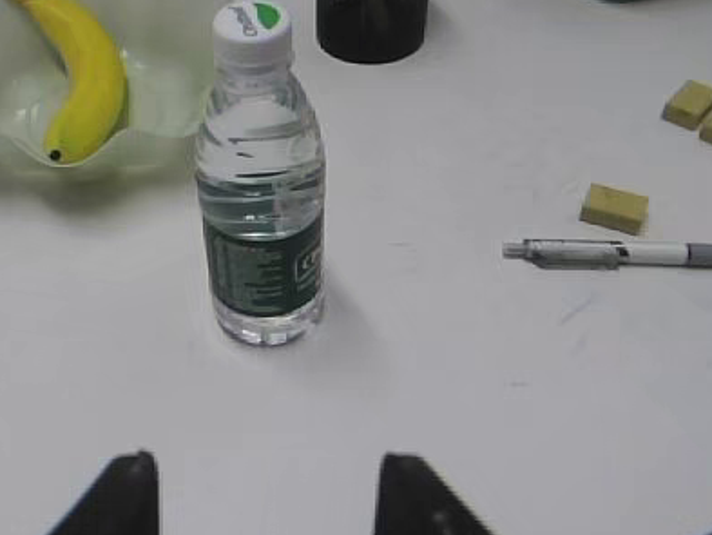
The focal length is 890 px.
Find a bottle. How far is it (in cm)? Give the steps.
Position in the image: (256, 147)
Edges: (196, 173), (323, 173)
Apparent size = 323 - 196 = 127 px
Actual size ≈ 5.5 cm
Depth = focal length × actual size / apparent size = 890 × 5.5 / 127 = 38.5 cm
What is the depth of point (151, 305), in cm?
47.7
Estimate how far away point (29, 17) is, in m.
0.613
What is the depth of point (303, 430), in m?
0.418
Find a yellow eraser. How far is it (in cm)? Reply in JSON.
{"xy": [618, 211], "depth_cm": 48.9}
